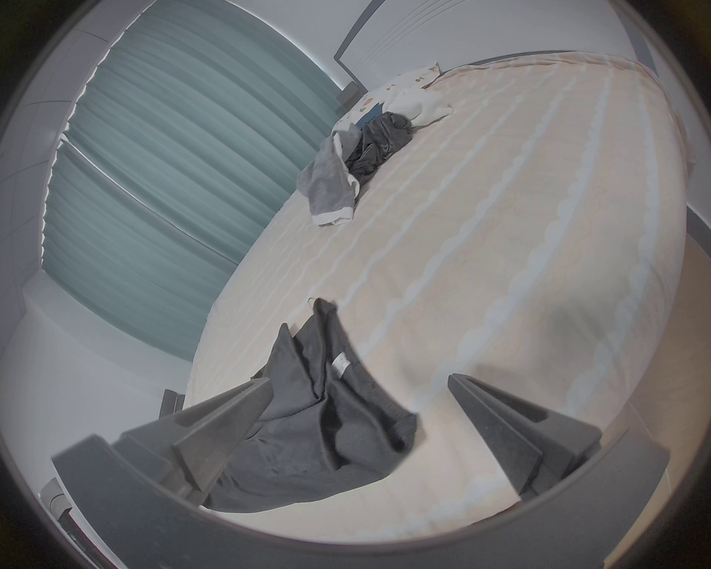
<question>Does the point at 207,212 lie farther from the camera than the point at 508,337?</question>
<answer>yep</answer>
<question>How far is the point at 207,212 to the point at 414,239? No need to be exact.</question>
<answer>Roughly 6 ft.</answer>
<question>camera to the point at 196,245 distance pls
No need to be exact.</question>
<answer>Depth: 4 ft.</answer>
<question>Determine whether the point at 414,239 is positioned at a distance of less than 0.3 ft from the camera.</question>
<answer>nope</answer>
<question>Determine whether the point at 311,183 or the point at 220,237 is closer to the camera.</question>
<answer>That's the point at 311,183.</answer>
